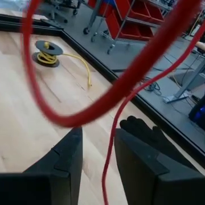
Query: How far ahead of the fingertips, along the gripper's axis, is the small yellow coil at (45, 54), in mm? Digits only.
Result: 337
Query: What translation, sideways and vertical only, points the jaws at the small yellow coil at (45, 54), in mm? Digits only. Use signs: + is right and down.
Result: -95, -13
